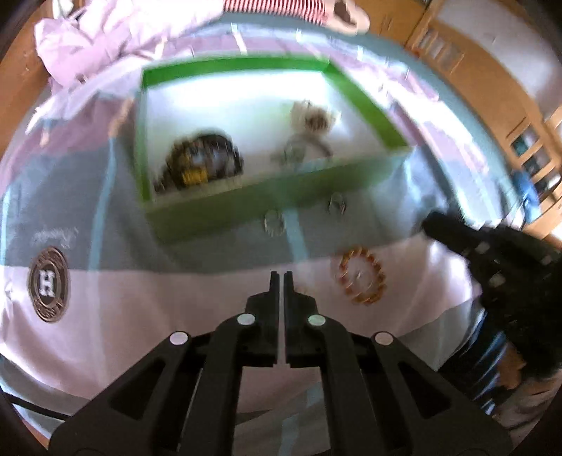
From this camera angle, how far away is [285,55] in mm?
235

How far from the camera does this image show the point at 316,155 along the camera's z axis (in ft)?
0.839

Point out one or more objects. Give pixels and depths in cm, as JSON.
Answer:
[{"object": "green box", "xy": [246, 207], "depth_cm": 17.1}, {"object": "dark beads", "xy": [202, 163], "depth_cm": 19.5}]

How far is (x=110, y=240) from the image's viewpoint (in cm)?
15.8

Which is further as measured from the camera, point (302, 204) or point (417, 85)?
point (417, 85)

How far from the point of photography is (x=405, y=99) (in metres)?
0.427

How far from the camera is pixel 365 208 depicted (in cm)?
24.2

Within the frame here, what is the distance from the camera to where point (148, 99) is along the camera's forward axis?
195 mm

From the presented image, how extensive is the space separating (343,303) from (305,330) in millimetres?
130

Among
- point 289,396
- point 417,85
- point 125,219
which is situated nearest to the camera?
point 289,396

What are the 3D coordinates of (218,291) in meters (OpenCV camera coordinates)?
(-0.052, 0.056, 0.168)

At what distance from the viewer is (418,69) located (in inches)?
29.61

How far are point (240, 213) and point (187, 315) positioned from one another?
0.097 metres

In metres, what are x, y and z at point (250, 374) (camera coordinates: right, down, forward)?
(-0.025, 0.123, 0.144)

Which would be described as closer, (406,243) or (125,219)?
(125,219)

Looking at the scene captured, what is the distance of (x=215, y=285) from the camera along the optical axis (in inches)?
6.69

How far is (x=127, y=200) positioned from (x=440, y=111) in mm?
811

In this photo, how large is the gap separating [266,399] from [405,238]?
23.3cm
